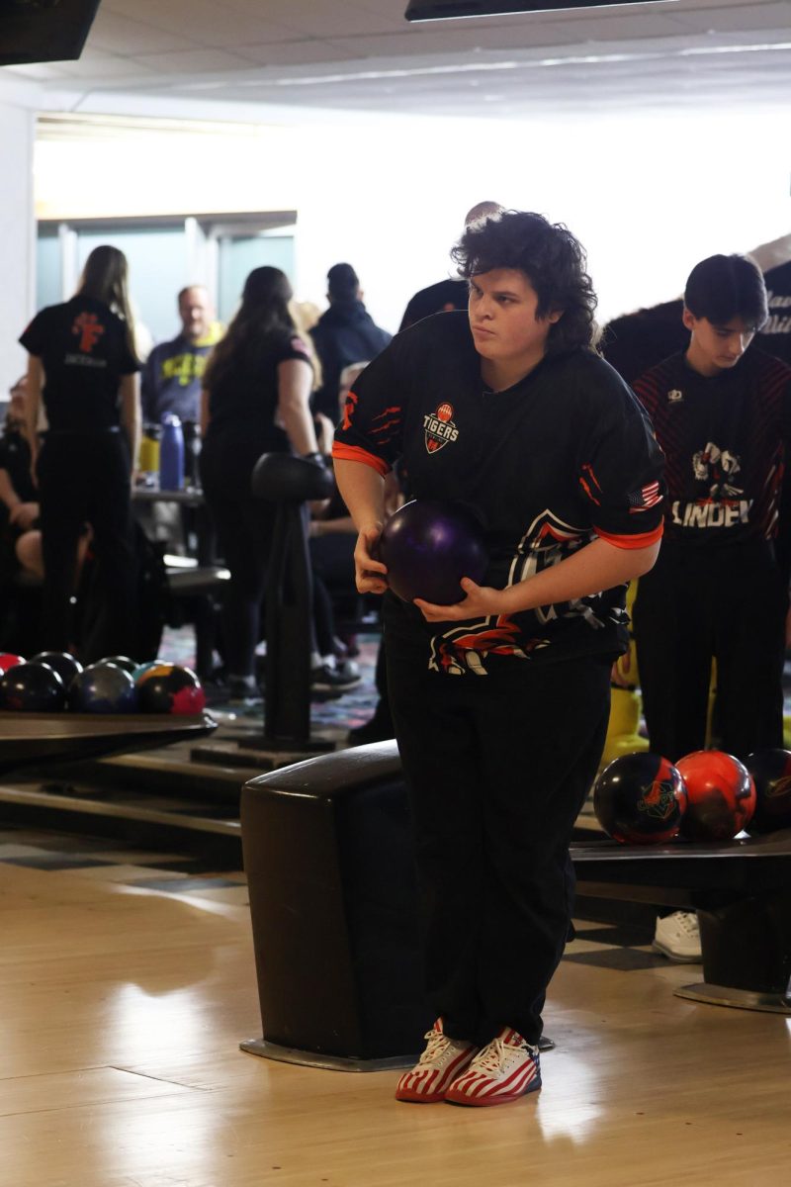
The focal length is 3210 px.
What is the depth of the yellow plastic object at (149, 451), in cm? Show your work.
Opposite edges: (149, 433), (147, 474)
Real size ≈ 19.1 cm
Size in the image = √((149 - 147)² + (474 - 433)²) = 41 px
Depth = focal length · real size / size in the image = 3210 · 19.1 / 41 = 1495.4 cm
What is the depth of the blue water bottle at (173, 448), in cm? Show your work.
Opposite edges: (172, 413), (171, 492)
Real size ≈ 34.0 cm
Size in the image = √((172 - 171)² + (492 - 413)²) = 79 px
Depth = focal length · real size / size in the image = 3210 · 34.0 / 79 = 1381.5 cm
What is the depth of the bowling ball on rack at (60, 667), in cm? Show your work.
Opposite edges: (36, 655), (70, 686)
Real size ≈ 12.8 cm
Size in the image = √((70 - 36)² + (686 - 655)²) = 46 px
Depth = focal length · real size / size in the image = 3210 · 12.8 / 46 = 893.2 cm
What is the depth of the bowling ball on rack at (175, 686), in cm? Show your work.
Opposite edges: (136, 689), (203, 689)
Real size ≈ 17.7 cm
Size in the image = 203 - 136 = 67 px
Depth = focal length · real size / size in the image = 3210 · 17.7 / 67 = 848.0 cm
